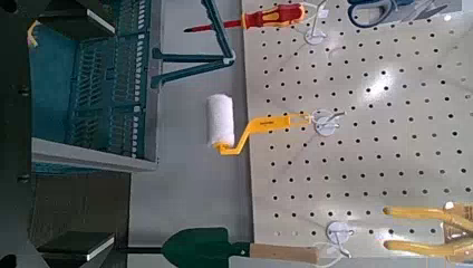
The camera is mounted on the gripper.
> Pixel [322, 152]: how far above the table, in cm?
approx. 2.7 centimeters
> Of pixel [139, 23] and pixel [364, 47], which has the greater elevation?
pixel [139, 23]
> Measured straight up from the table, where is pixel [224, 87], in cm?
approx. 0.0 centimeters
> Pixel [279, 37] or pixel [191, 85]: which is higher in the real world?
pixel [279, 37]
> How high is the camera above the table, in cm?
approx. 45.7 centimeters
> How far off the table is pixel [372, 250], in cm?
approx. 2.5 centimeters
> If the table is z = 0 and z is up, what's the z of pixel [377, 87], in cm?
approx. 2.7 centimeters
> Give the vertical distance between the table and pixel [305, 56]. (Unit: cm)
approx. 2.8 centimeters
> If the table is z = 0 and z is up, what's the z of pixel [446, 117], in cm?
approx. 2.5 centimeters
